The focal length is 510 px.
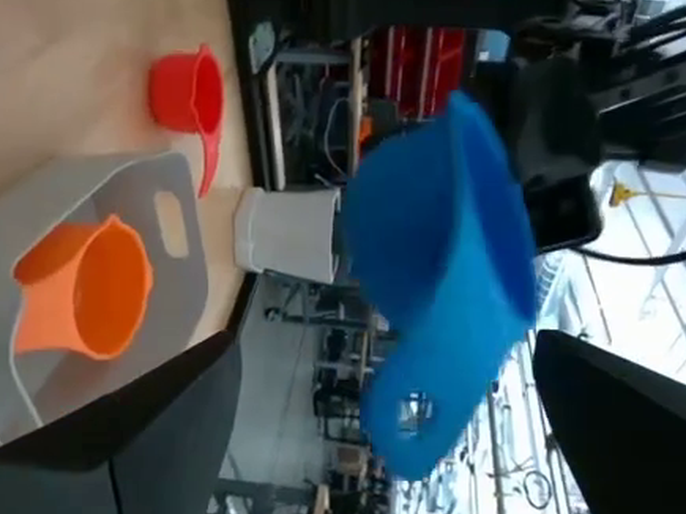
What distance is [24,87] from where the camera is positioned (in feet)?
0.974

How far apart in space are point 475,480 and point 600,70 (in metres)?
4.159

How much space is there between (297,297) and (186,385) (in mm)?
4230

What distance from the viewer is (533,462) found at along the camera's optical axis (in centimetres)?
381.7

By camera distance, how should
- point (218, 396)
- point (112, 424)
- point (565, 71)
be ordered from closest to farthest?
point (112, 424) < point (218, 396) < point (565, 71)

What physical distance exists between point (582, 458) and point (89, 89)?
38.1 cm

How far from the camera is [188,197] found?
14.12 inches

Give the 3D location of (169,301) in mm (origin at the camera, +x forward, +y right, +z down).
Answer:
(388, -133, 34)

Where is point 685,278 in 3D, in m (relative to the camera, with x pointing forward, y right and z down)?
(3.418, 2.288, 0.143)

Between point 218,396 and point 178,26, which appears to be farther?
point 178,26

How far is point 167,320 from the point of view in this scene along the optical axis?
37.8 cm

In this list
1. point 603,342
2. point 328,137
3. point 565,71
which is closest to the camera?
point 565,71

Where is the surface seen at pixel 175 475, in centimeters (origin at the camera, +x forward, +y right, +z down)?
(7.4, -2.5, 3.2)

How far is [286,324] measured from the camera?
4.272m

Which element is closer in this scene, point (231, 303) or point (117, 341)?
point (117, 341)

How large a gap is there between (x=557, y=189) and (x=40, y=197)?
29.1 cm

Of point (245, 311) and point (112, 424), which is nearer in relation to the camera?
point (112, 424)

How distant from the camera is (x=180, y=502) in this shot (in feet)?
0.249

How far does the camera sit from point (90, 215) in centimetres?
36.4

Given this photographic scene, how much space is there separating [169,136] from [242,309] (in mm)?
319

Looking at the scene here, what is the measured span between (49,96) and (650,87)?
0.342 meters

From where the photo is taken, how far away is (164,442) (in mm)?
70

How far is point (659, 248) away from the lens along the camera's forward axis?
12.071ft
